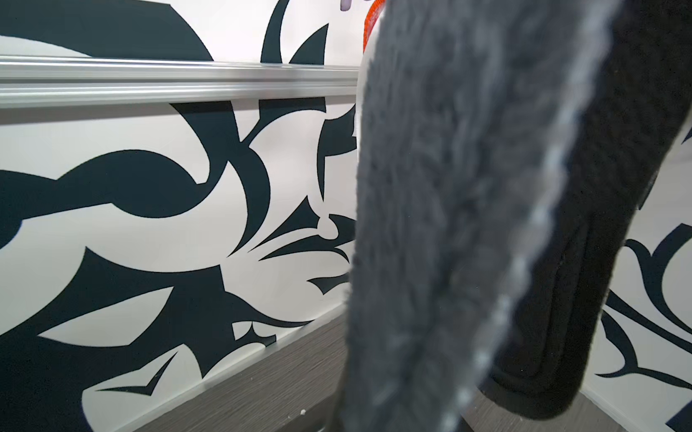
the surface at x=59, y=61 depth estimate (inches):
8.8
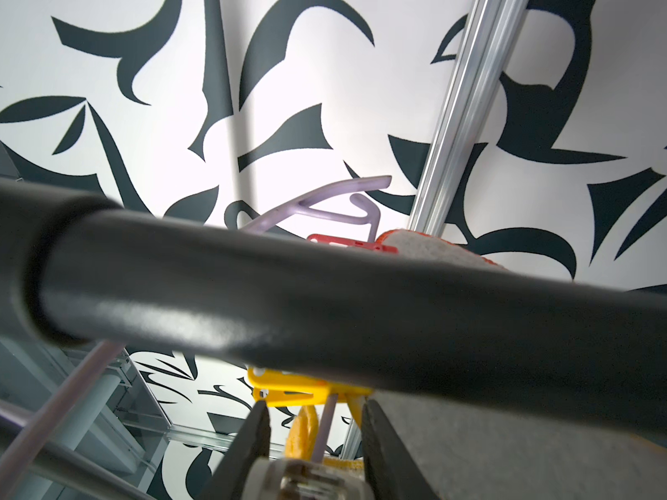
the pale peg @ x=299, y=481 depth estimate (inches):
2.6
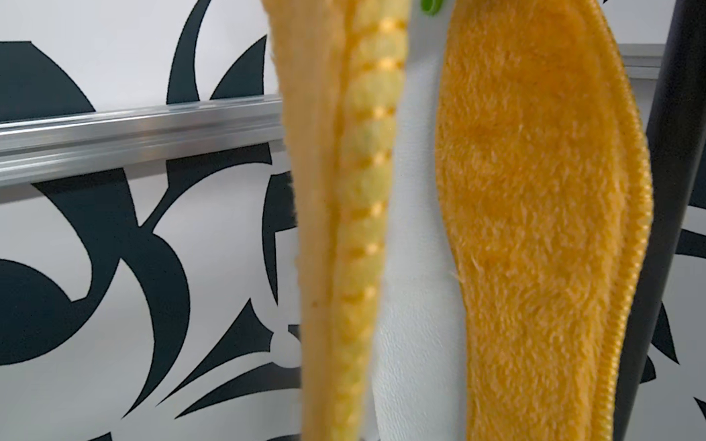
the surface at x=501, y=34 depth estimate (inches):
7.0
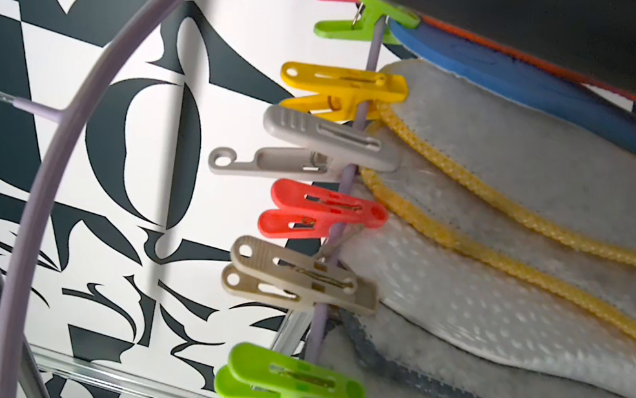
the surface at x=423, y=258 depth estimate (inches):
6.7
